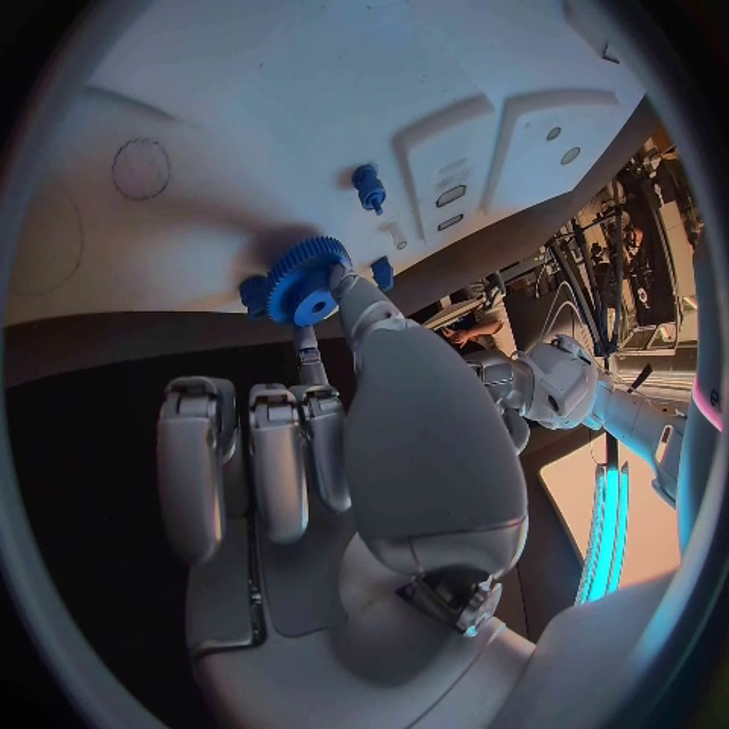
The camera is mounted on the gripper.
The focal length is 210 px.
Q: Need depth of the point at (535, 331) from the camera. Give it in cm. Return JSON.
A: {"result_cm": 104.0}
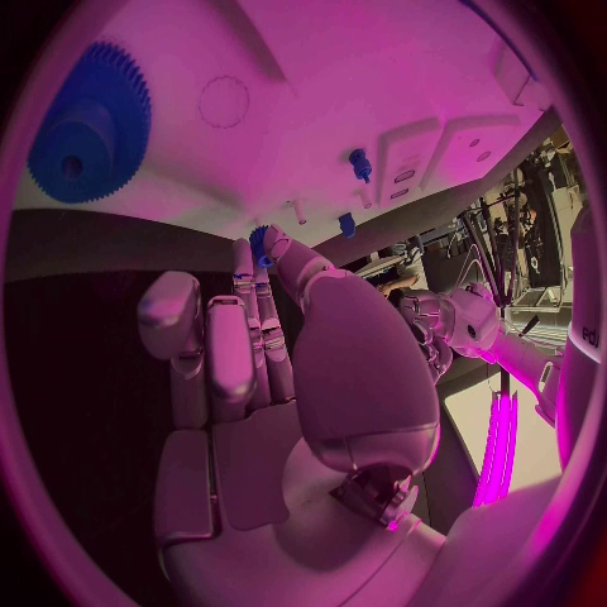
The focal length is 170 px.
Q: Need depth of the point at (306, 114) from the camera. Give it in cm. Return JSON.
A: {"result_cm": 7.0}
